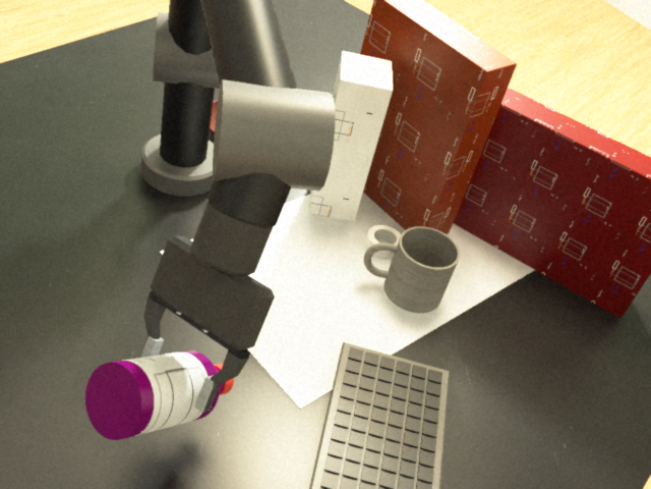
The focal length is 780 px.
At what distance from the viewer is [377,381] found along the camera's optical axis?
2.880 ft

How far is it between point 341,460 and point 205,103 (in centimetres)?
49.0

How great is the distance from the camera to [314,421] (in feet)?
2.77

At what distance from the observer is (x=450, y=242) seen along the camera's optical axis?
3.263ft

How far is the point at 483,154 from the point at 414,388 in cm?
35.8

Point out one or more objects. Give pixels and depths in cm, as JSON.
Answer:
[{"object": "box", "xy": [564, 202], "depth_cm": 103.0}]

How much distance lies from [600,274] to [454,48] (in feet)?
1.20

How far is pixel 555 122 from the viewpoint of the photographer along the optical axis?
3.301 feet

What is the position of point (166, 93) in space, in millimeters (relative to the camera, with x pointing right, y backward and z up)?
(-205, -1006, 195)

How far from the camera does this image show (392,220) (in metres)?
1.13

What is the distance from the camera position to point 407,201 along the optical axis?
3.583ft

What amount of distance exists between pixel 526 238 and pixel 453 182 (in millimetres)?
143

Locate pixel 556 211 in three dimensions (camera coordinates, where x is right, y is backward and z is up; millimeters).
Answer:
(309, -1043, 44)

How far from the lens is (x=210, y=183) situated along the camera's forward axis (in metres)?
1.08

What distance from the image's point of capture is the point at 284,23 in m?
1.52

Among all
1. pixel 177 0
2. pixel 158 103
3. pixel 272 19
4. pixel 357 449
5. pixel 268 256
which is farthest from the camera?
pixel 158 103

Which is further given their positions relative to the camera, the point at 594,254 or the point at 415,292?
the point at 594,254

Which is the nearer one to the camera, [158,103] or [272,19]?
[272,19]
